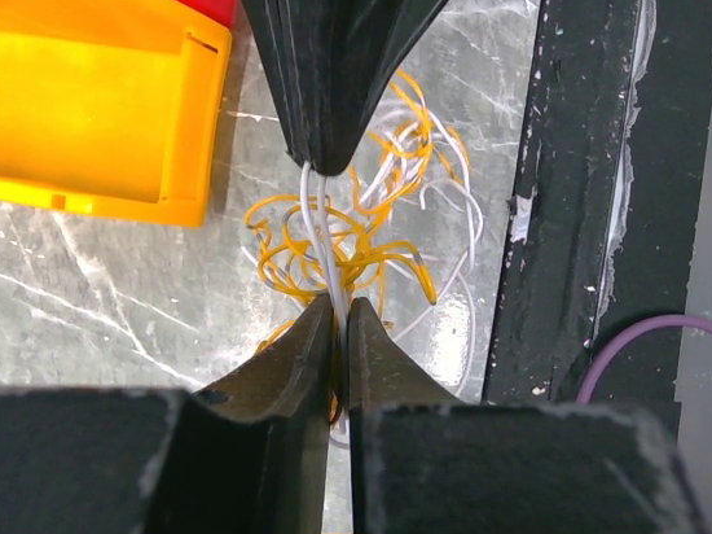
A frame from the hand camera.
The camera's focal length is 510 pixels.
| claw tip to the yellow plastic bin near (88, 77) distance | 276 millimeters |
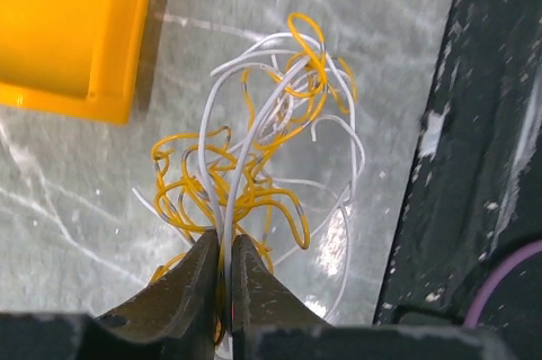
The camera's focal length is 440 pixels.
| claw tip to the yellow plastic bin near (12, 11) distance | 250 millimeters |
